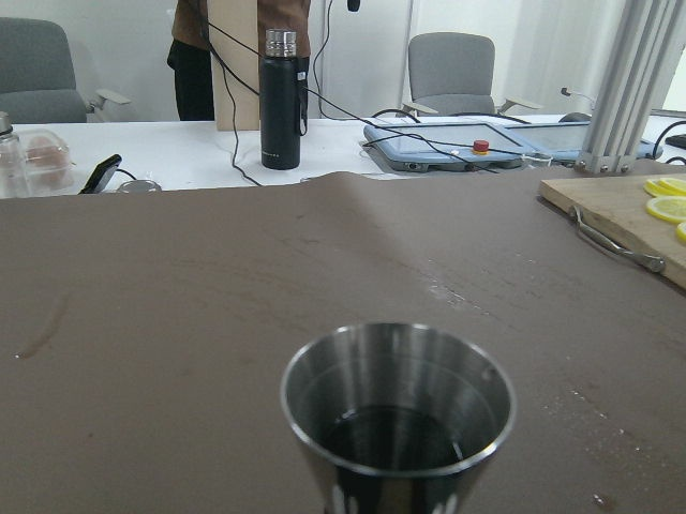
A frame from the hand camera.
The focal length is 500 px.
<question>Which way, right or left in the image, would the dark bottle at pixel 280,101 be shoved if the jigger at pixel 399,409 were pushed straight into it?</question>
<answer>Left.</answer>
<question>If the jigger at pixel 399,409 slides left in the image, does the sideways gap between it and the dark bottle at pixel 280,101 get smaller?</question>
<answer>Yes.</answer>
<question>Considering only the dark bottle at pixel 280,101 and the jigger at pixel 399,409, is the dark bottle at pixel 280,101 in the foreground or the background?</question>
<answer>The background.</answer>
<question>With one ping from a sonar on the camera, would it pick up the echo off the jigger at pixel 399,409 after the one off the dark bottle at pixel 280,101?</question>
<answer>No.</answer>
